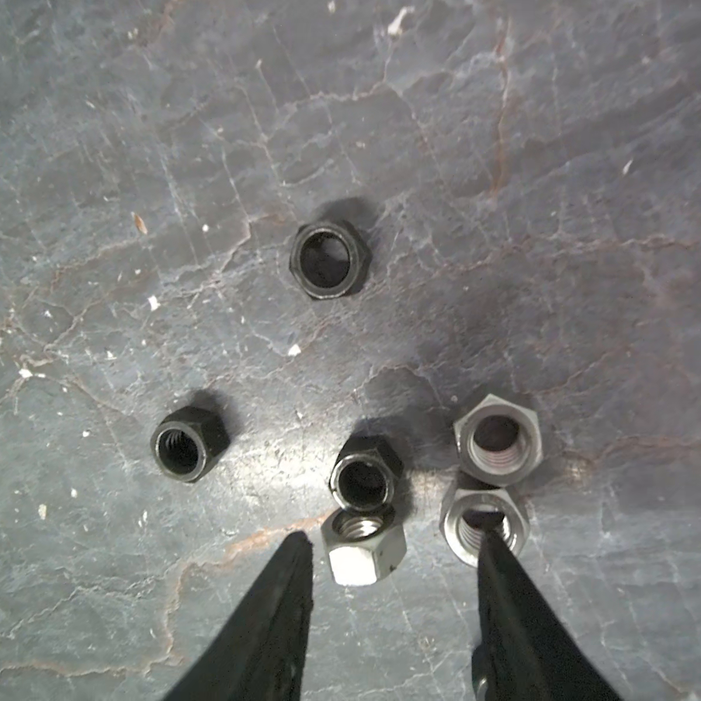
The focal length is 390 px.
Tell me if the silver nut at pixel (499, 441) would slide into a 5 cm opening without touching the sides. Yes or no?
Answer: Yes
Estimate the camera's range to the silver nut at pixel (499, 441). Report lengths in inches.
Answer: 4.8 in
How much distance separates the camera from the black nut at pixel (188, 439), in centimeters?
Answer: 13.8 cm
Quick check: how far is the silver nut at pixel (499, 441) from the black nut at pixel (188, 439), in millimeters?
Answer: 107 mm
